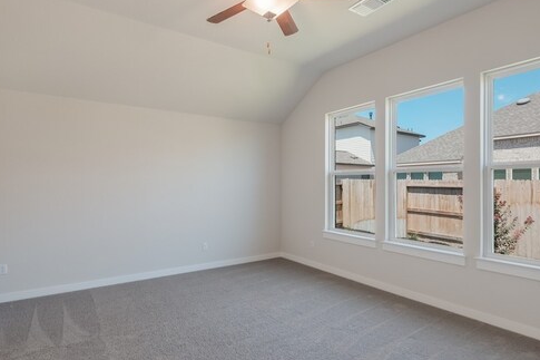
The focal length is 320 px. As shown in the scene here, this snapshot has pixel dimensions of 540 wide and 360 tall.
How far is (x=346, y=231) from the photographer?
4.75 metres

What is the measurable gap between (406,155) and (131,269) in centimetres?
390

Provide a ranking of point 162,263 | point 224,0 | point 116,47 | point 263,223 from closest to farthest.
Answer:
point 224,0
point 116,47
point 162,263
point 263,223

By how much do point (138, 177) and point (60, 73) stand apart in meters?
1.53

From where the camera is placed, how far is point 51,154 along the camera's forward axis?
3.83 m

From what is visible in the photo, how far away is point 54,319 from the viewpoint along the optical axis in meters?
3.06

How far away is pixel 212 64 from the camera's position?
4.21 meters

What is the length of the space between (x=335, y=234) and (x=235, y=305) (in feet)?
6.27

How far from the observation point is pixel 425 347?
2.65 meters

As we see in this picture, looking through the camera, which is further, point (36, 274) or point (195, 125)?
point (195, 125)

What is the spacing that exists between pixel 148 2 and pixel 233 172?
9.21ft

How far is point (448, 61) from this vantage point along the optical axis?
11.4 feet

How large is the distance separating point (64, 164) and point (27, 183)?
17.3 inches

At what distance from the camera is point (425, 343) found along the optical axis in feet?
8.86

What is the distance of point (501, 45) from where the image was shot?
309 cm

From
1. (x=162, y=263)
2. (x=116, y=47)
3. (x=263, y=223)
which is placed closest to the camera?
(x=116, y=47)

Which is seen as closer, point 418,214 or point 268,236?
point 418,214

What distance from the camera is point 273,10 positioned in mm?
2518

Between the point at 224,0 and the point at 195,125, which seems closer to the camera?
the point at 224,0

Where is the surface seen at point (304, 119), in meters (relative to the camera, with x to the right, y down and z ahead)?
(0.56, -0.99, 5.38)

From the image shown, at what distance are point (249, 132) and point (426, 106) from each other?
2.74m

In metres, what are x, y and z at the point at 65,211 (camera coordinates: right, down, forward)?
(-2.55, 0.39, 3.90)

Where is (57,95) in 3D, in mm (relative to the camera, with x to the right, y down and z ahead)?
(-2597, -1027, 3864)
